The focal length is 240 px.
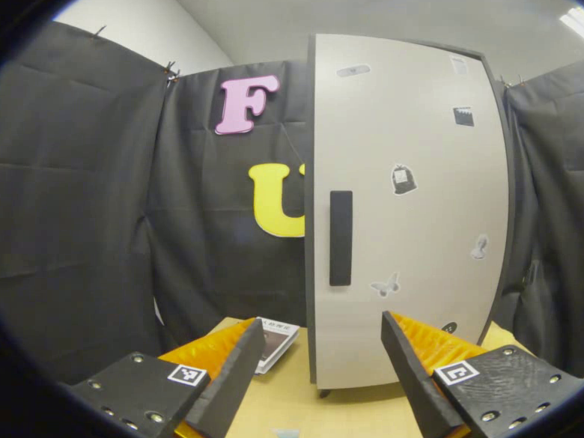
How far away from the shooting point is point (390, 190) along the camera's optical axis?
29.1cm

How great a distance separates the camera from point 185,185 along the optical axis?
812 millimetres

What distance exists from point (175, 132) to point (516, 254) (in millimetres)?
1375

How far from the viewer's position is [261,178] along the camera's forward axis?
742 millimetres

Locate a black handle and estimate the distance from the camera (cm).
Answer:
[341,237], 29.7 cm

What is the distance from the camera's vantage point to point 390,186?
0.952 ft

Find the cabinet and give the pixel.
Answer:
(412, 230)

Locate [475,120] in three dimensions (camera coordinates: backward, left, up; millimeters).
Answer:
(-264, -285, 175)

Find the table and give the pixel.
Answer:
(360,424)

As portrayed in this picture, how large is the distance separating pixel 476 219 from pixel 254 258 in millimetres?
653

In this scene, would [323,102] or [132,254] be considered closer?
[323,102]

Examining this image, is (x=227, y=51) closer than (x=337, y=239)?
No

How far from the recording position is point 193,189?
0.809 metres

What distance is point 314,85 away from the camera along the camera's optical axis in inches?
11.46

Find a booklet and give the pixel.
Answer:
[276,338]

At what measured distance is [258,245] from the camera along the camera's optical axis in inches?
30.37

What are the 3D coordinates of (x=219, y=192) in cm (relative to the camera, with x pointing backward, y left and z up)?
(-78.8, 25.1, 9.8)

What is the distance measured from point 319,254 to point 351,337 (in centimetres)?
16.1

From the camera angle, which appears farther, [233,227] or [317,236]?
[233,227]

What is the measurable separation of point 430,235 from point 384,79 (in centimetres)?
26.7

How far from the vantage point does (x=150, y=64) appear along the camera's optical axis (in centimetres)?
72.6
